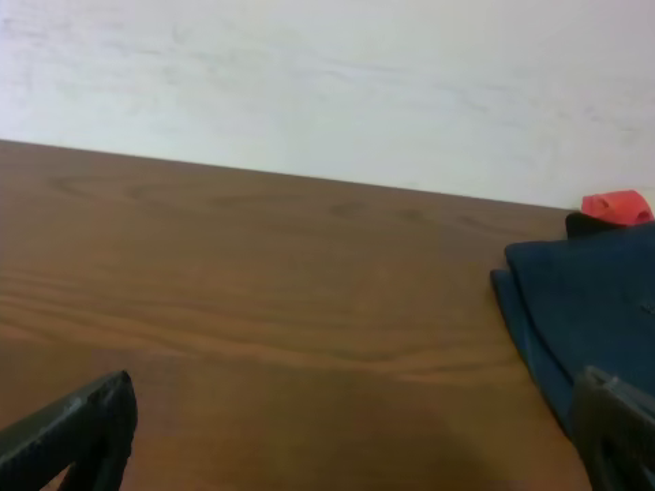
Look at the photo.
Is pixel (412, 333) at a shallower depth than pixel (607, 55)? Yes
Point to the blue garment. (647, 328)
